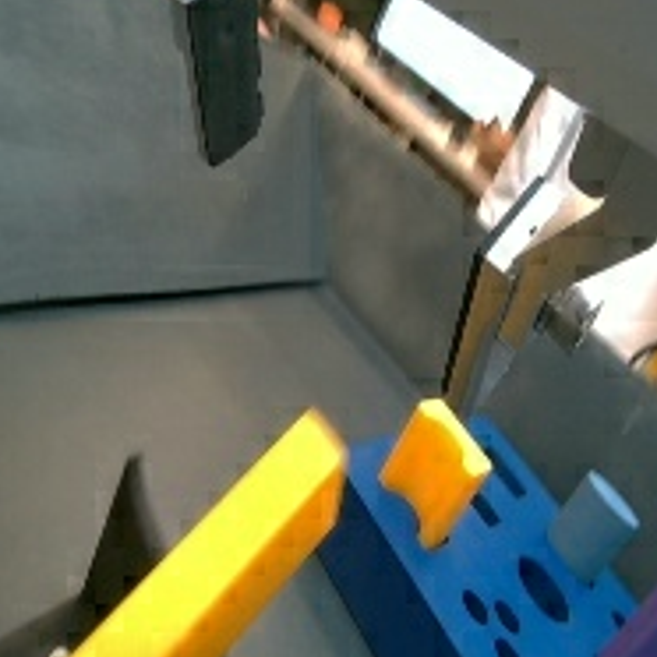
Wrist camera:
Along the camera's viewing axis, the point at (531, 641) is 339 millimetres out.
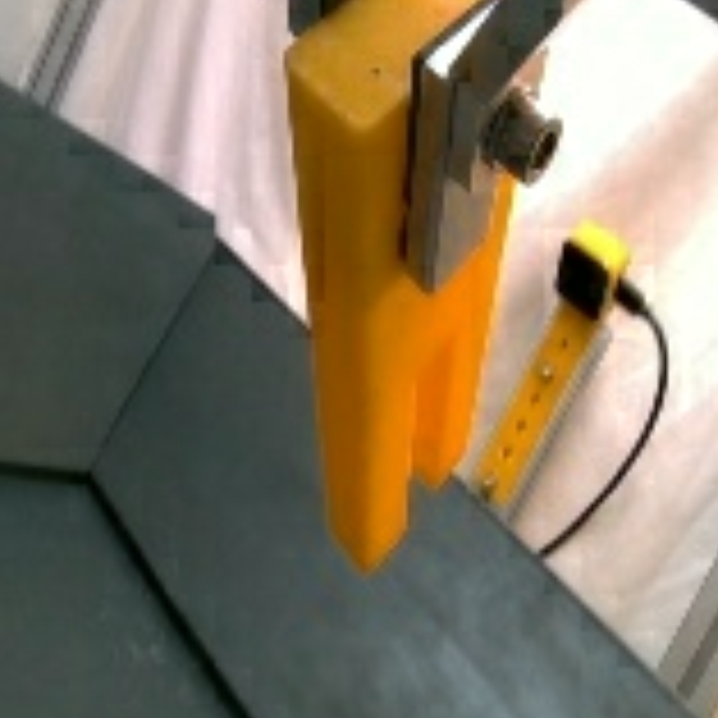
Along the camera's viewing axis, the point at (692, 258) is 571 millimetres out.
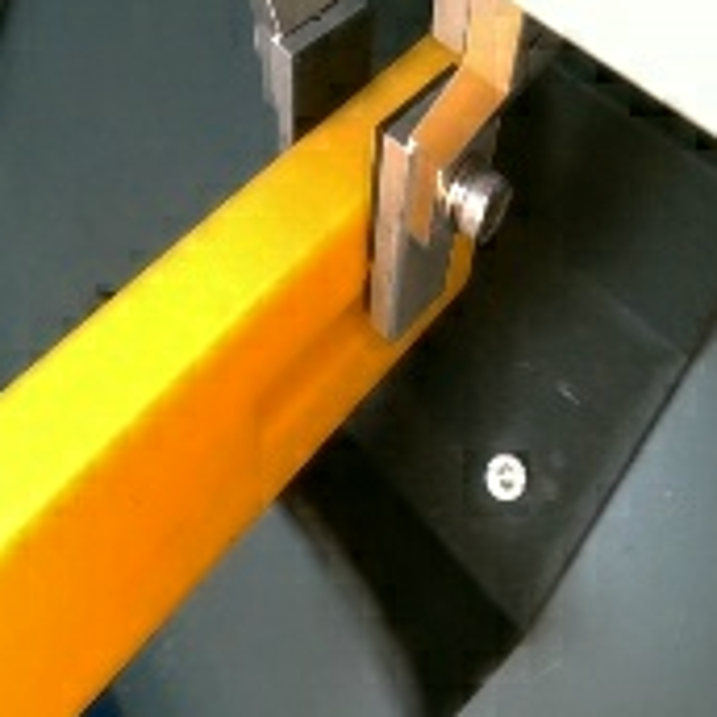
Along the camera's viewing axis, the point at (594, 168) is 163 millimetres out.
